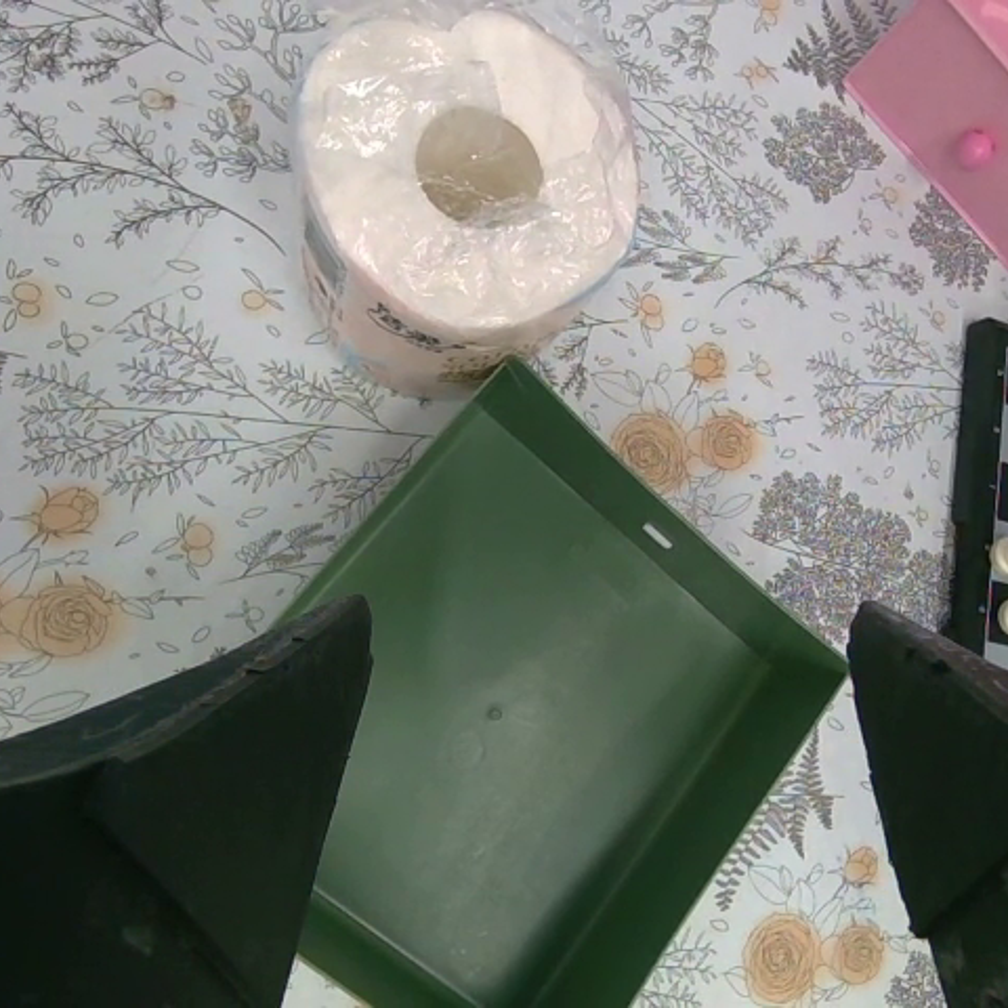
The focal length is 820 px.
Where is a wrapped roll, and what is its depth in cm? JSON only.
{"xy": [467, 179], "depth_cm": 25.6}
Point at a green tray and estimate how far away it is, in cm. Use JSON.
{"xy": [528, 841], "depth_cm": 33.6}
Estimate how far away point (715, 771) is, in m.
0.35
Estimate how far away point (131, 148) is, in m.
0.32
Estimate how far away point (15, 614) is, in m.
0.29
